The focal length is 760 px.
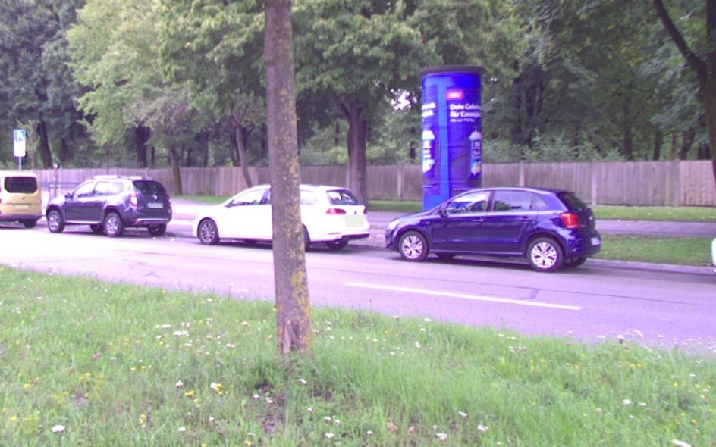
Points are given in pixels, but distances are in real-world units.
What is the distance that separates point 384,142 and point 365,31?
41.5 m

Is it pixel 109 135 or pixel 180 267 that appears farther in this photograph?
pixel 109 135

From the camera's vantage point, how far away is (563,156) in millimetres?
35361

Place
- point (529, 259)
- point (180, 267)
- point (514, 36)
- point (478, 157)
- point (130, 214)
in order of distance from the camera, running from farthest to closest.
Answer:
point (514, 36) → point (130, 214) → point (478, 157) → point (529, 259) → point (180, 267)

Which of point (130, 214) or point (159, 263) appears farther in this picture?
point (130, 214)

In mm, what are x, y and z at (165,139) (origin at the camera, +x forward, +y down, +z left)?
(40351, -4449, 10550)

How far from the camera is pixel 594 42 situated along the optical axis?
1687 centimetres

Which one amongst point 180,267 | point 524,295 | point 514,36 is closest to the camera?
point 524,295

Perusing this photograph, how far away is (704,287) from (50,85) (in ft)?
187

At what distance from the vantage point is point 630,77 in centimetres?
4391

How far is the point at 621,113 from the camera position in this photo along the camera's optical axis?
51.8 meters

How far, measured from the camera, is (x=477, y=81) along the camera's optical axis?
18.0m

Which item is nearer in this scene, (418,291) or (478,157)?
(418,291)

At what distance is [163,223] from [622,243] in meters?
11.4

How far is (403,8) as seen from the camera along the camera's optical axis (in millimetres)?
20915

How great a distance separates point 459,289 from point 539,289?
1.15 m

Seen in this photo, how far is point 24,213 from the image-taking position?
2327 centimetres

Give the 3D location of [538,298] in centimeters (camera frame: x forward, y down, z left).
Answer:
(996, 89, -220)

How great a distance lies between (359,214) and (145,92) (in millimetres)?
23865

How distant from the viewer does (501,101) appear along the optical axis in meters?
38.1

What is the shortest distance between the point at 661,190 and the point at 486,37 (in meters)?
12.8

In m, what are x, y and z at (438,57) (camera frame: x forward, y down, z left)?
(21.78, -4.59, -2.25)

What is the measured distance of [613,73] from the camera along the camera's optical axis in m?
46.5
